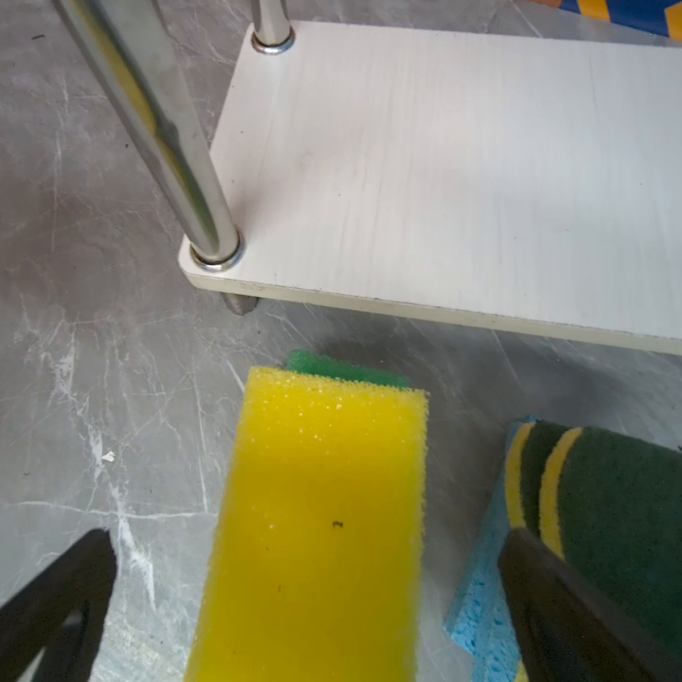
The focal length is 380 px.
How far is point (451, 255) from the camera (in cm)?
20.7
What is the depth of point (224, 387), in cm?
25.4
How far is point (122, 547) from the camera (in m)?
0.225
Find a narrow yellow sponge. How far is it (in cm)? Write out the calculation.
Pixel: (311, 590)
Edge pixels: (218, 524), (421, 534)
Apparent size = √((421 - 218)² + (534 - 524)²) = 203 px
Real size ≈ 6.7 cm
Distance = focal length × real size / apparent size = 380 × 6.7 / 203 = 12.5 cm
